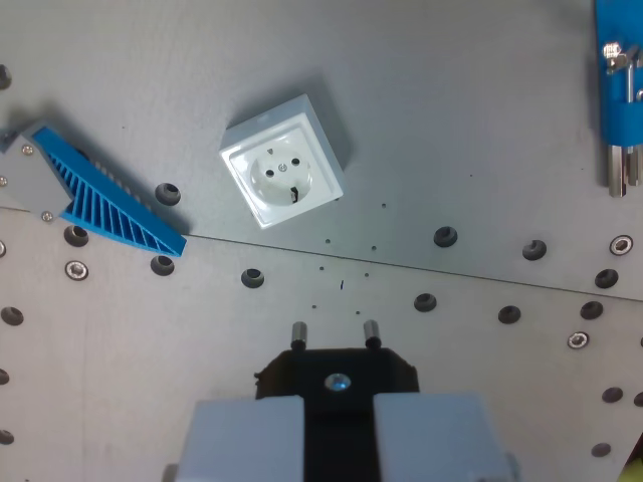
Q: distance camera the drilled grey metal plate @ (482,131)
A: Roughly 425 mm.
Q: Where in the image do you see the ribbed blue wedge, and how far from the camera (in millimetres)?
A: (105,191), 420 mm
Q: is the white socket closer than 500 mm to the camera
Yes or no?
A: Yes.
